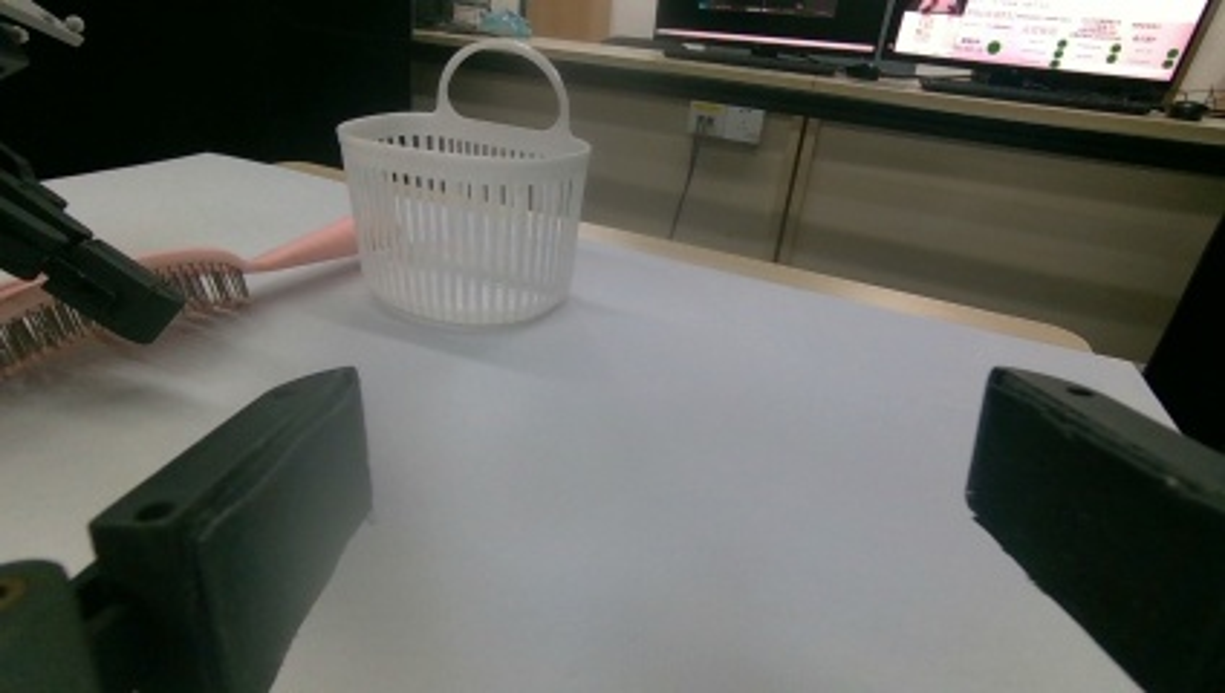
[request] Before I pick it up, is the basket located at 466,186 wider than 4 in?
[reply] Yep.
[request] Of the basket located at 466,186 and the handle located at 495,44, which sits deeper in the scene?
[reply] The handle is farther.
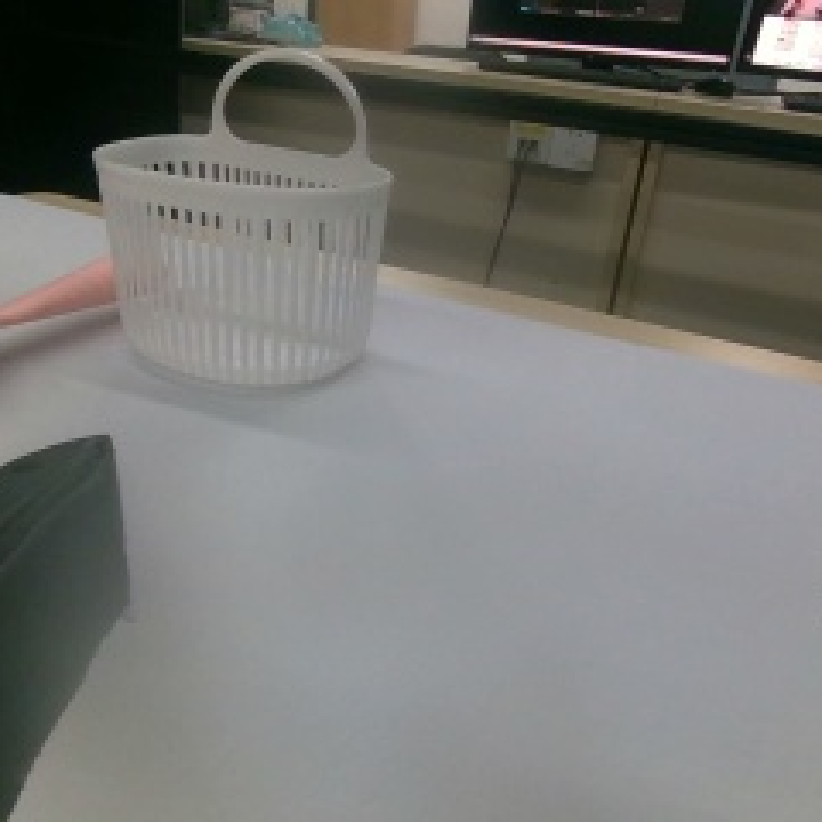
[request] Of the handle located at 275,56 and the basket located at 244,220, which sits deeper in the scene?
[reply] The handle is farther.
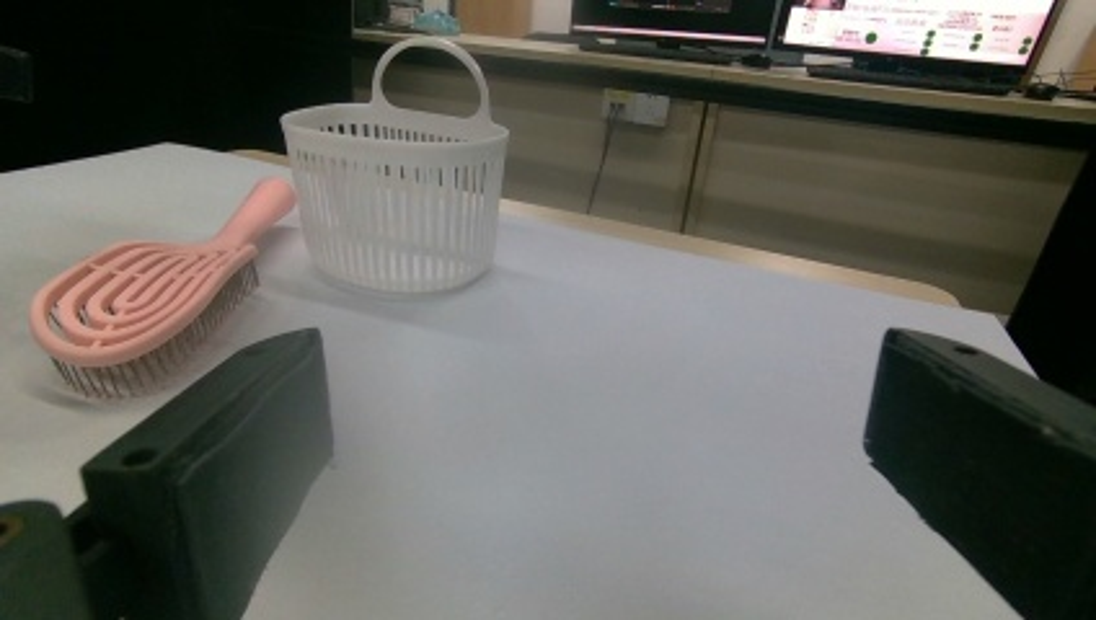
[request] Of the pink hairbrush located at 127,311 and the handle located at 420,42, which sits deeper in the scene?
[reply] The handle is farther.
